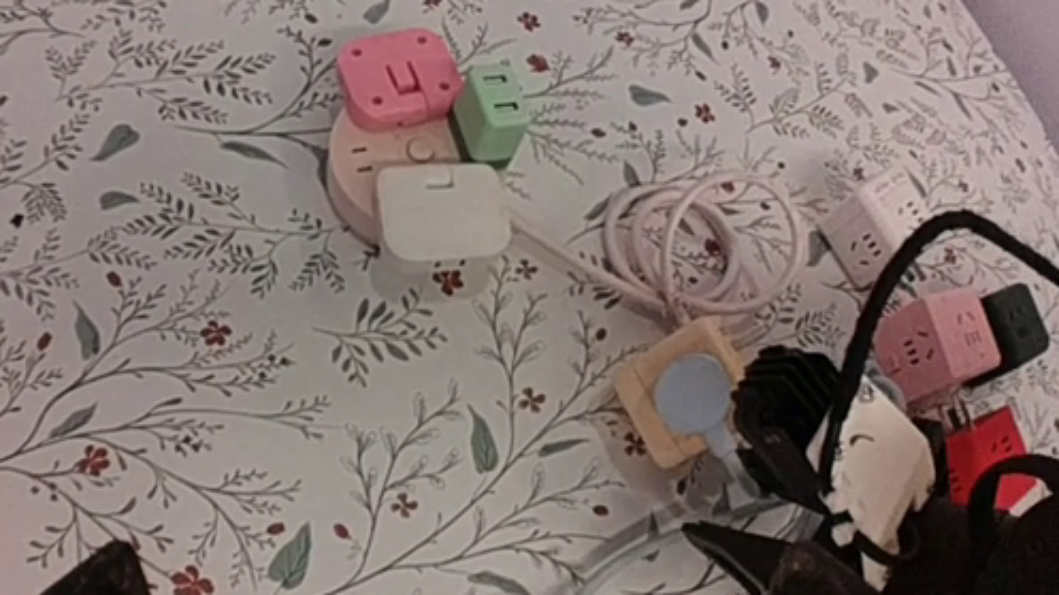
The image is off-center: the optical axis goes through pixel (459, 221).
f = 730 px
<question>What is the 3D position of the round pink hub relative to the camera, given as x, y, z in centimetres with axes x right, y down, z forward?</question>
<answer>-5.3, -3.4, 38.7</answer>
